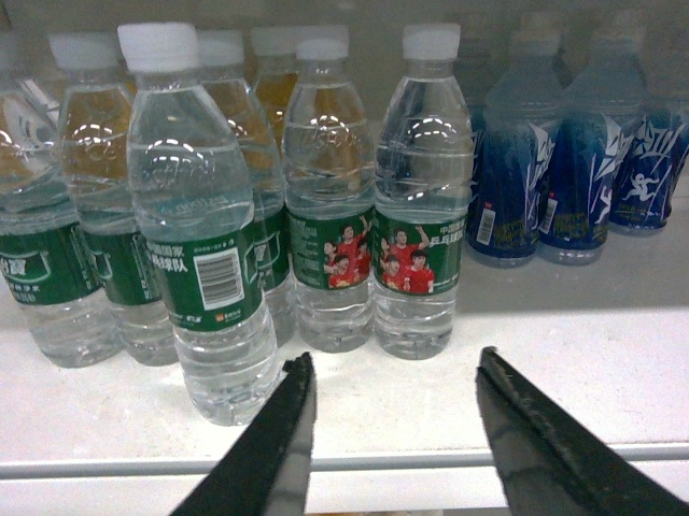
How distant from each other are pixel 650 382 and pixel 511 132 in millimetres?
225

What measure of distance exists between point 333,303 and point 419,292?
63 mm

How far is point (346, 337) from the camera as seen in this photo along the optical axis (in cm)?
33.0

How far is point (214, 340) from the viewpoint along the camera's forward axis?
0.770 ft

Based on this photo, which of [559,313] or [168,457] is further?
[559,313]

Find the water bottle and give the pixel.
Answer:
(418, 204)

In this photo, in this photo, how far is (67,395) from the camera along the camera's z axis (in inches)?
11.85

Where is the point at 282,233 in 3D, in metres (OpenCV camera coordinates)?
(-0.048, -0.023, 0.295)

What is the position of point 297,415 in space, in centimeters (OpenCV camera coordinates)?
(-1.0, 2.7, 7.9)

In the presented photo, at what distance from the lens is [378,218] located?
0.925ft

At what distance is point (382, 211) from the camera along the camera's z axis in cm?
27.5

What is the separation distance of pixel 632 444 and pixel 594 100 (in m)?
0.278

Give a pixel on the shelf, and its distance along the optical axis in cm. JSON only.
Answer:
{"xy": [603, 355], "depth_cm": 32.7}

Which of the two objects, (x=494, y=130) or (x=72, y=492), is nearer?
(x=72, y=492)

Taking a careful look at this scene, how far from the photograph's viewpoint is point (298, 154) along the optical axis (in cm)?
26.2

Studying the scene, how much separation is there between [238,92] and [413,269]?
0.493ft

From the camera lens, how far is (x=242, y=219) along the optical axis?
0.704 ft

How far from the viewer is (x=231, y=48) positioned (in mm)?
233

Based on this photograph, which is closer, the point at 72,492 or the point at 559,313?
the point at 72,492
